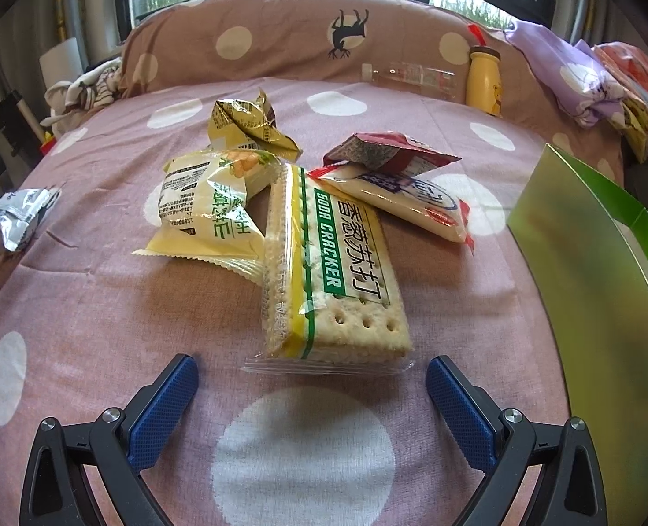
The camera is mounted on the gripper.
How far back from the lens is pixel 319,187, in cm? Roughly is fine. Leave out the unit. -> 13
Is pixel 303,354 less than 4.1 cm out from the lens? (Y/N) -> N
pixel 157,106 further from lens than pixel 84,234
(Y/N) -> Y
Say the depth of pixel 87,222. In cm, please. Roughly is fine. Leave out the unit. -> 15
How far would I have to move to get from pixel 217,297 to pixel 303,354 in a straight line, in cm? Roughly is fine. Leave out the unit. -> 6
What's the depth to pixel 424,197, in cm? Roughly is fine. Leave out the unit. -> 14
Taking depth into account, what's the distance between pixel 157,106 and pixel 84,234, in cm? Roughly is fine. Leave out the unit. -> 25
